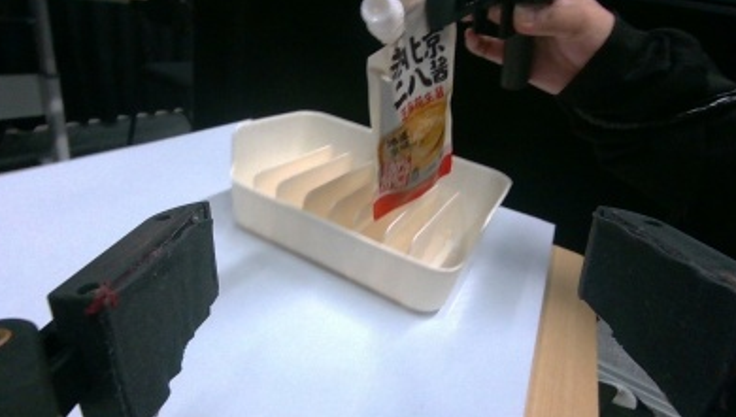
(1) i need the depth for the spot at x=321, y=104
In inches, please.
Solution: I'd say 47.5 in.
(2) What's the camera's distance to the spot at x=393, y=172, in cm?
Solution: About 29.1 cm from the camera.
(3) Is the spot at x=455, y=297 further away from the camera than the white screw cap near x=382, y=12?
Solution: yes
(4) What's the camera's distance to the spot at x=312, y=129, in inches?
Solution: I'd estimate 17.8 in.
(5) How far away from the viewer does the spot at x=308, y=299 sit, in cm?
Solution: Somewhere near 31.8 cm.
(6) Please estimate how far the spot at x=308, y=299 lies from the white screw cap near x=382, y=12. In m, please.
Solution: approx 0.208 m
